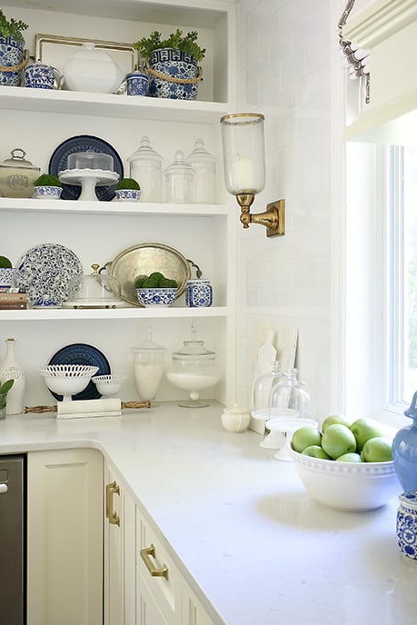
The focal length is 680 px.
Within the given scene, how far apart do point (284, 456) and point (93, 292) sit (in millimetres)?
1270

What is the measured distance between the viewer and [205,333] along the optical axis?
312 cm

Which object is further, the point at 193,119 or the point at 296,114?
the point at 193,119

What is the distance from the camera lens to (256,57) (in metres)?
2.67

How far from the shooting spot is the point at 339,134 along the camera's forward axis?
2.00 meters

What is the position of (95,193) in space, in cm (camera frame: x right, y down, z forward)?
(-48, -51, 289)

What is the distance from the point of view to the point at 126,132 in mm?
3005

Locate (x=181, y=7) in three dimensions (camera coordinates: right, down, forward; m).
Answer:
(-0.11, -1.28, 2.84)

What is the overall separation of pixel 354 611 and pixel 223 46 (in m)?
2.50

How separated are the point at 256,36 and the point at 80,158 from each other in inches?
33.4

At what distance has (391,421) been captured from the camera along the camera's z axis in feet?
6.49

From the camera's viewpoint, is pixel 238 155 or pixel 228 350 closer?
pixel 238 155

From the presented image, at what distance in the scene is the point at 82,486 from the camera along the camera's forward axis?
235 cm

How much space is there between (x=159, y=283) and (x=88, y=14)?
48.2 inches

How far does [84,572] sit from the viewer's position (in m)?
2.35

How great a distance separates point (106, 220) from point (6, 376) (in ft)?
2.64

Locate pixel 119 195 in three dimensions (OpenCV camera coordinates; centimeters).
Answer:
(-37, -48, 278)

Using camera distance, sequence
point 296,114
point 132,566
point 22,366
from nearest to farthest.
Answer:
1. point 132,566
2. point 296,114
3. point 22,366

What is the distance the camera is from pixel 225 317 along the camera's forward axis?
2.93m

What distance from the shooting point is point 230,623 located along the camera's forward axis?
3.52 ft

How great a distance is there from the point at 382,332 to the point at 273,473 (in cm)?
53

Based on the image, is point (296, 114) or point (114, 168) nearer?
point (296, 114)

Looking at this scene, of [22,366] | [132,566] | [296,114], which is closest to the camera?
[132,566]
